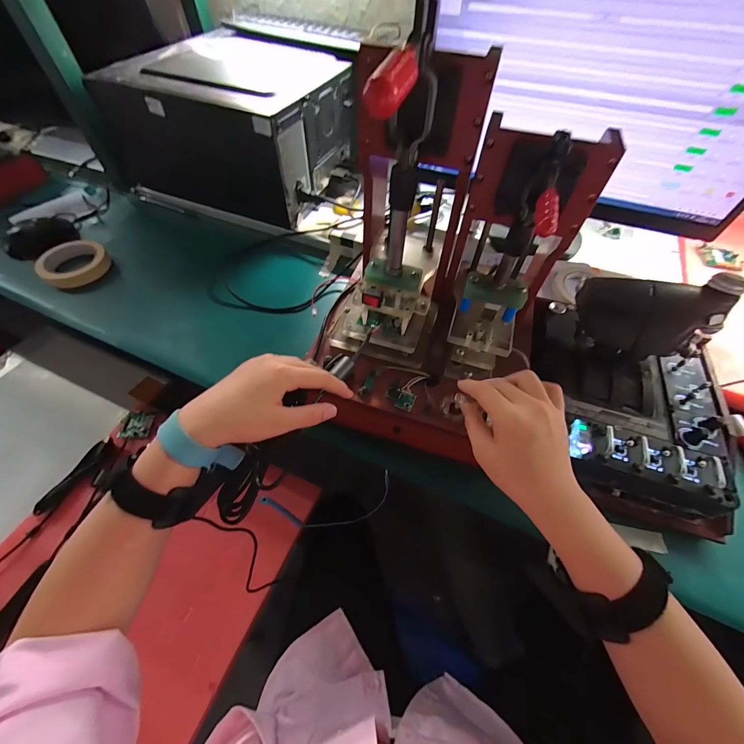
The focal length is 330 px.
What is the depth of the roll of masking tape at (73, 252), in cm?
56.7
